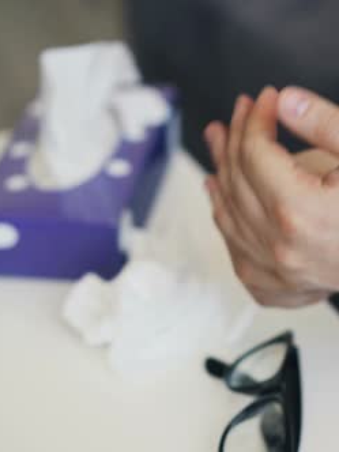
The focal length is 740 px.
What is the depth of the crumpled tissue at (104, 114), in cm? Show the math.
Opposite edges: (73, 45), (73, 187)
True size ≈ 15.2 cm
Size in pixels = 187 - 45 = 142 px
Depth = focal length * true size / size in pixels = 740 * 15.2 / 142 = 79.2 cm
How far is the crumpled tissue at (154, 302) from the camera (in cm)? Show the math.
Opposite edges: (120, 225), (245, 328)
True size ≈ 14.1 cm
Size in pixels = sqrt((245 - 120)^2 + (328 - 225)^2) = 162 px
Depth = focal length * true size / size in pixels = 740 * 14.1 / 162 = 64.4 cm
